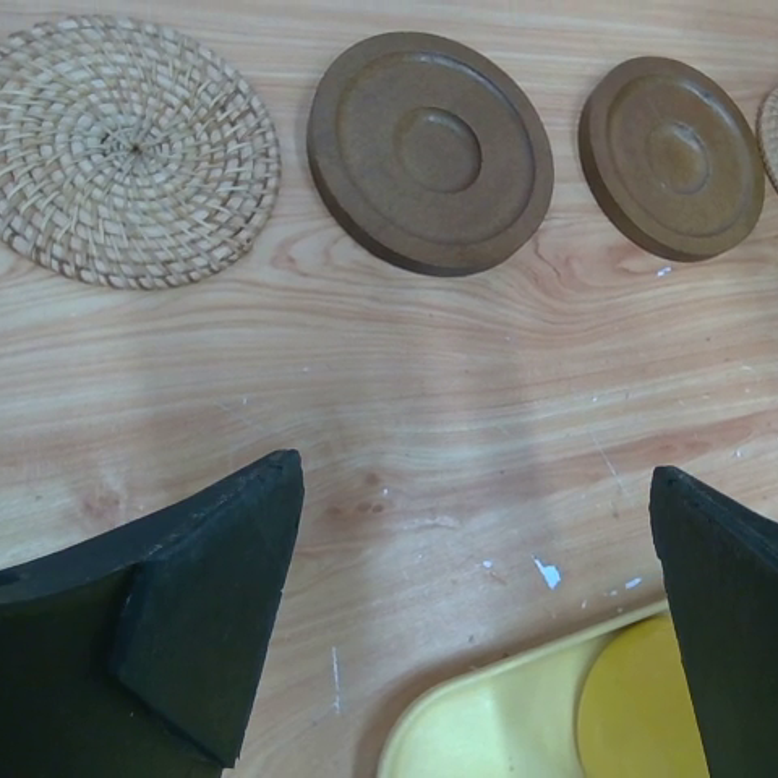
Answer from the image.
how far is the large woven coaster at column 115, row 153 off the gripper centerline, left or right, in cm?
13.4cm left

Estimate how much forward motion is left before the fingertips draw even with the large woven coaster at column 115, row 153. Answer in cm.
roughly 12.9cm

